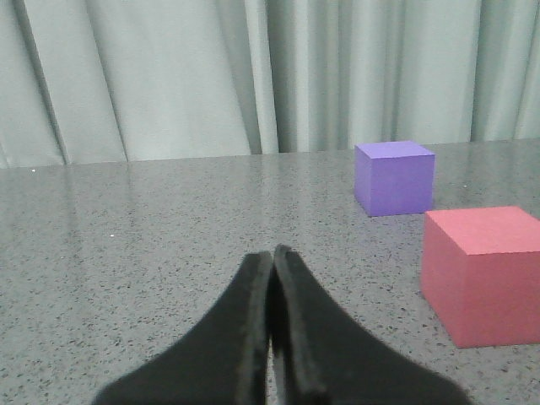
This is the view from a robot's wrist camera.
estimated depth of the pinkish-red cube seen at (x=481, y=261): 0.215 metres
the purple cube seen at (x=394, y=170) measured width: 0.078 metres
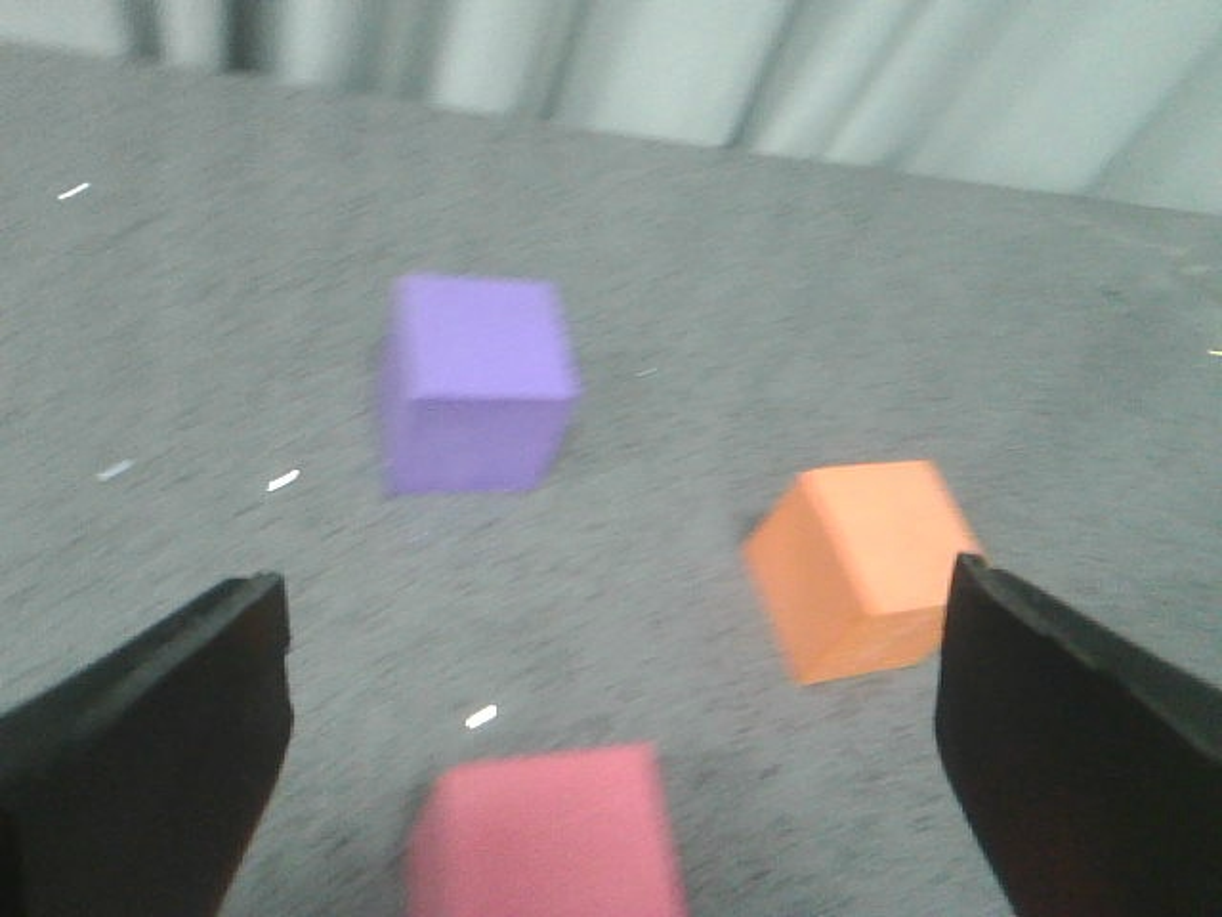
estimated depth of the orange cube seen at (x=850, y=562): 0.334 metres
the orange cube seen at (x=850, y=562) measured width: 0.084 metres
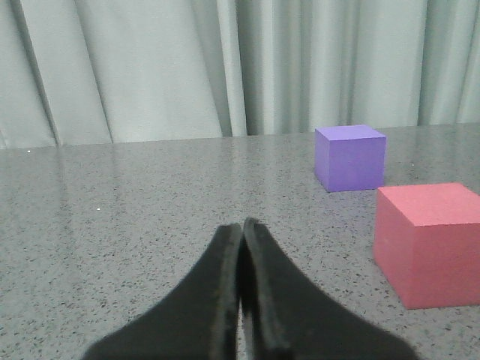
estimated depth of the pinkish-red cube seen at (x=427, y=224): 0.214 metres
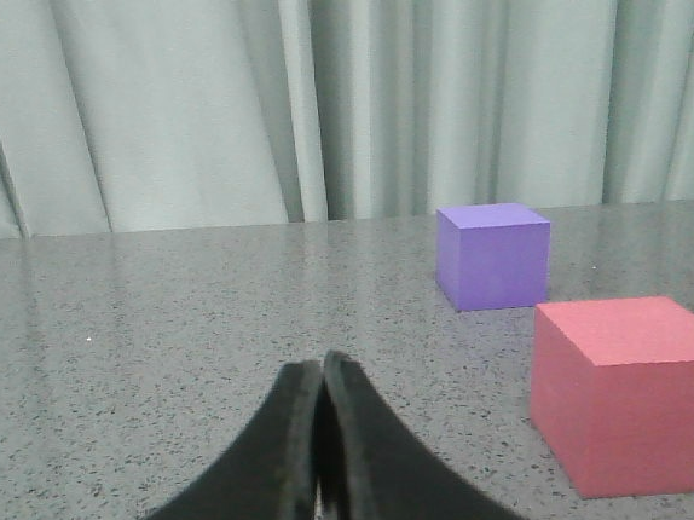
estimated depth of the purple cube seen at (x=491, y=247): 0.393 metres
